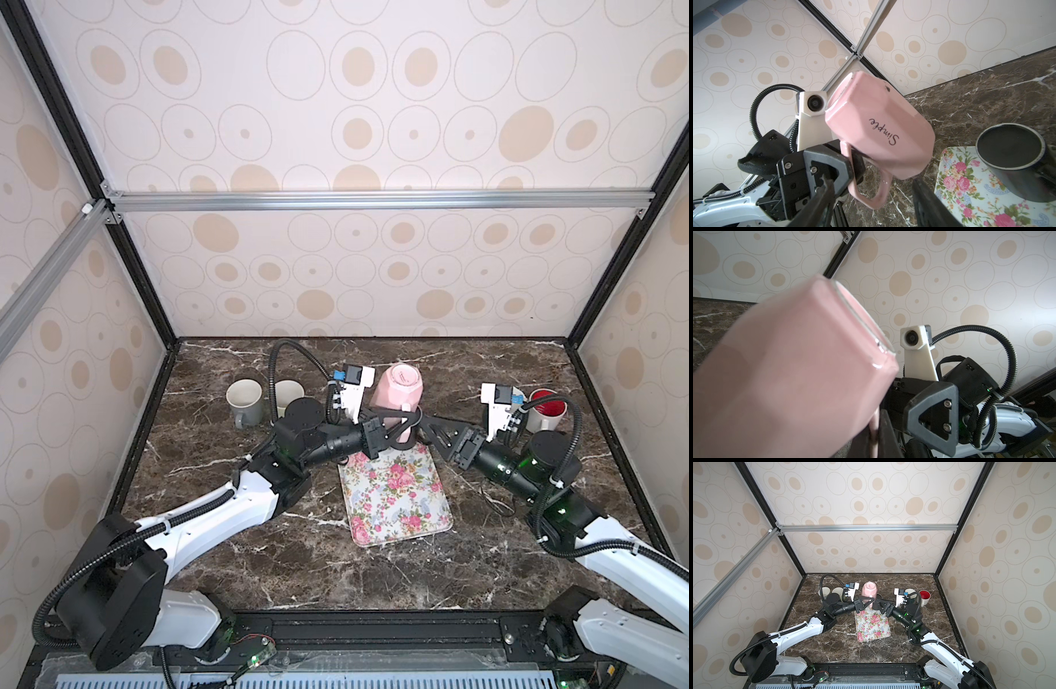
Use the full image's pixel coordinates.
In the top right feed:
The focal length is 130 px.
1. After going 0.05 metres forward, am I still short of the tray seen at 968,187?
yes
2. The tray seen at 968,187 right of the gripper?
yes
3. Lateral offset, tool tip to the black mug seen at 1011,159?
0.203 metres to the right
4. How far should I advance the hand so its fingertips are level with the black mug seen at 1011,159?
approximately 0.073 metres
